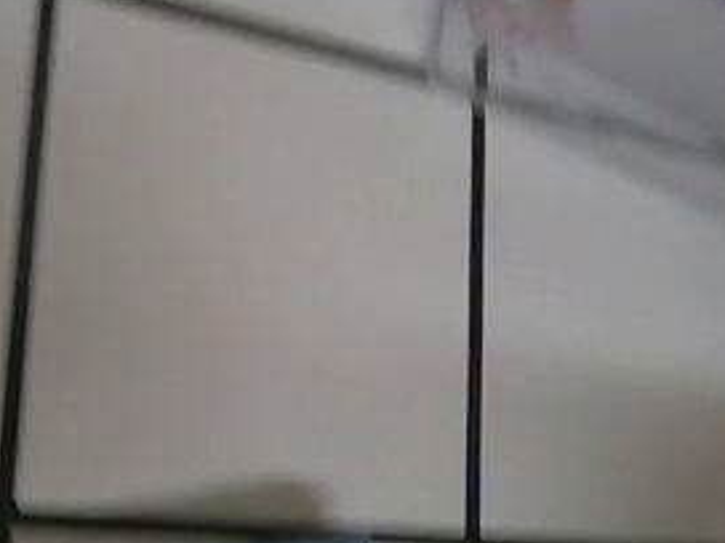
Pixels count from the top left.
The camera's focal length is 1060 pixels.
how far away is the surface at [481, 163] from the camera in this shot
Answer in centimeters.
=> Roughly 24.2 cm from the viewpoint.
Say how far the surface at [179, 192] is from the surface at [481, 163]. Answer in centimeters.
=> It comes to 7.4 cm.
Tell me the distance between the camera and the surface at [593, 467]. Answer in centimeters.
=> The camera is 24.4 cm from the surface at [593, 467].
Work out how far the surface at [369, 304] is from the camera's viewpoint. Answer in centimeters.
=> 21.9 cm.
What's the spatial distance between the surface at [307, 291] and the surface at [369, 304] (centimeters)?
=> The distance is about 1.5 cm.
